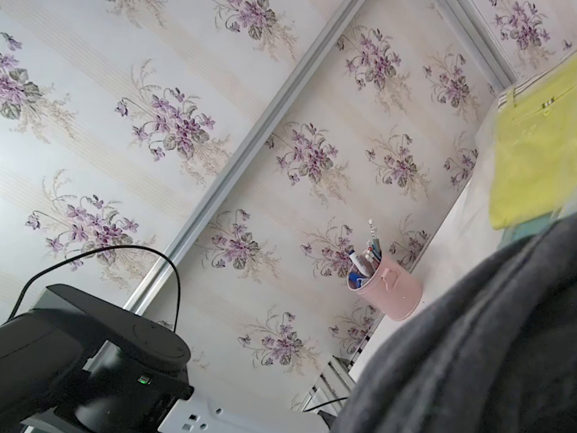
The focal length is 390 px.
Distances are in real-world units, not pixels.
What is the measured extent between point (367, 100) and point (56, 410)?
0.68 m

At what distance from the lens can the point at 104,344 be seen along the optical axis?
0.38 metres

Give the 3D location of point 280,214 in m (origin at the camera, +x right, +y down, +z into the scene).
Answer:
(-0.009, -0.002, 0.794)

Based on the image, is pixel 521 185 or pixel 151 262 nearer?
pixel 521 185

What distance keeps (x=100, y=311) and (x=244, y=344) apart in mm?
455

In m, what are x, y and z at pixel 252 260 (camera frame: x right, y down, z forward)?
(-0.063, 0.082, 0.790)

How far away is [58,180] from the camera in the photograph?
0.71 m

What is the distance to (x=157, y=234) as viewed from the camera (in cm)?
74.9

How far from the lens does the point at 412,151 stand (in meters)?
0.84

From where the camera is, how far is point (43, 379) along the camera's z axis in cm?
31.7

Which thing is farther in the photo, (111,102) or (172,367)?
(111,102)

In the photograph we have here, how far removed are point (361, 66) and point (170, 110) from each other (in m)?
0.36

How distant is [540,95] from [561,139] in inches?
4.27

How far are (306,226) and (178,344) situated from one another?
429 mm

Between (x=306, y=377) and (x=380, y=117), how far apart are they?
0.55 meters

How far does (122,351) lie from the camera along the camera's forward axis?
14.74 inches

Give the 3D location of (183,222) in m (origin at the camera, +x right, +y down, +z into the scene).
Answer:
(-0.173, 0.015, 0.753)

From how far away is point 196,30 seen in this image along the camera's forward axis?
73.6 cm

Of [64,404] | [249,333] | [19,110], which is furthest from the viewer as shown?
[249,333]

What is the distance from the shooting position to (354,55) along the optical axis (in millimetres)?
796

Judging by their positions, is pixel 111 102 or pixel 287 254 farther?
pixel 287 254

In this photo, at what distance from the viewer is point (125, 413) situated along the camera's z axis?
372 mm

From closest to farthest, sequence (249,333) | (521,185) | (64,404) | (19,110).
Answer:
1. (64,404)
2. (521,185)
3. (19,110)
4. (249,333)
